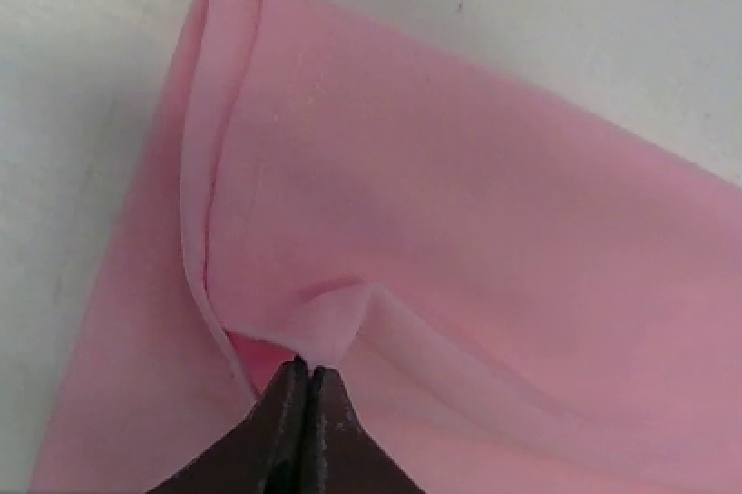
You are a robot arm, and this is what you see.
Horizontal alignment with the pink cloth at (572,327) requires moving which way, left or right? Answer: Right.
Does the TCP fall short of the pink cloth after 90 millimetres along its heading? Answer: Nope.
